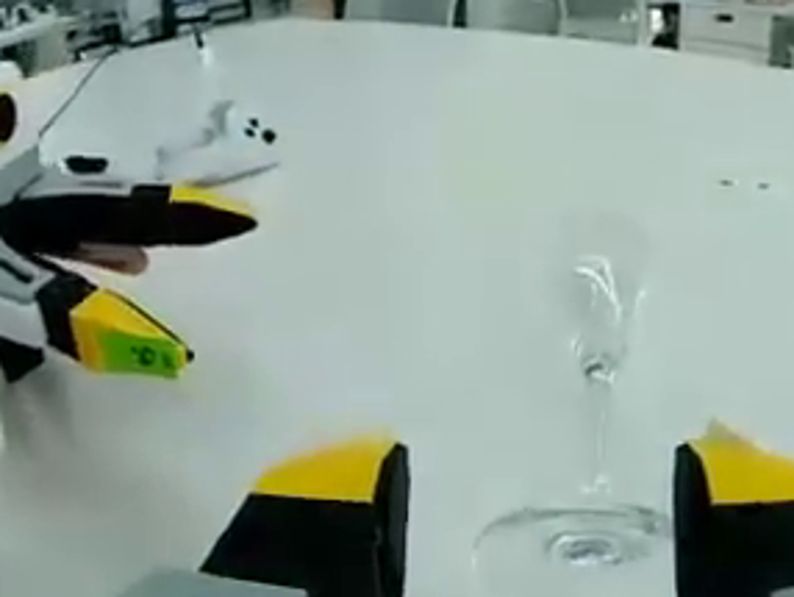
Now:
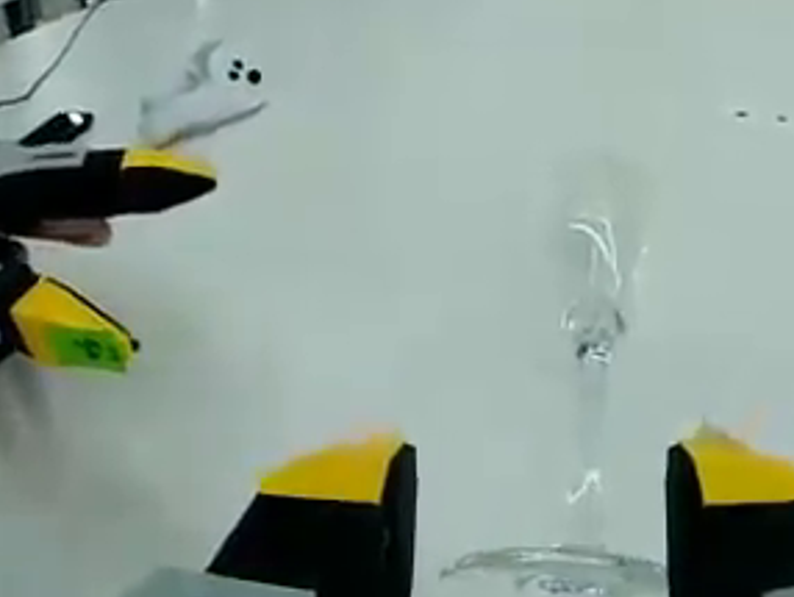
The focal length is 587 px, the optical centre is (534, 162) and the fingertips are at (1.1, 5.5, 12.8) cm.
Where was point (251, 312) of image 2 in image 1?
[277, 341]
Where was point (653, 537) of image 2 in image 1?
[662, 534]
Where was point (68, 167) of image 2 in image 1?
[114, 196]
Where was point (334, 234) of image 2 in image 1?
[352, 278]
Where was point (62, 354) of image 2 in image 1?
[113, 359]
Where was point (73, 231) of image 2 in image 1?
[110, 257]
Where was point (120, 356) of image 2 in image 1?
[174, 365]
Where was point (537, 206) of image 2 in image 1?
[537, 259]
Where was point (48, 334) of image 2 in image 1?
[103, 339]
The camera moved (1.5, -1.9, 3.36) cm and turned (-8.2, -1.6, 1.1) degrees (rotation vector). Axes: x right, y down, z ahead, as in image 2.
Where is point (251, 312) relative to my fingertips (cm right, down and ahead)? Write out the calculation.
In image 1: (277, 341)
Lens distortion: too large to triangulate
Estimated depth ≈ 27.5 cm
Right of the camera ≈ -14.8 cm
Down from the camera ≈ 7.8 cm
Offset = (right, down, depth) - fingertips = (-14.8, 7.8, 27.5) - (1.1, 5.5, 12.8) = (-15.9, 2.3, 14.7) cm
Would the fingertips close on that exact spot? no
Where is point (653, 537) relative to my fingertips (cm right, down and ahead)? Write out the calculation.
In image 1: (662, 534)
Lens distortion: large, but it mostly cancels out here
Corrected for the turn = (662, 534) rotated by (8.2, 1.6, -1.1) degrees = (675, 425)
Shift in y = 425 - 537 = -112 px
Pixels from centre = 425 - 162 = 263 px
Depth = (focal length * move down - pixels from centre * move ahead) / shift = (587 * (-1.9) - 263 * 3.36) / (-112) = (-1115.3 - 883.68) / (-112) = -1998.98 / (-112) = 17.8 cm
Right of the camera ≈ 4.3 cm
Down from the camera ≈ 13.5 cm
Offset = (right, down, depth) - fingertips = (4.3, 13.5, 17.8) - (1.1, 5.5, 12.8) = (3.2, 8.0, 5.0) cm
Would the fingertips close on that exact spot? no
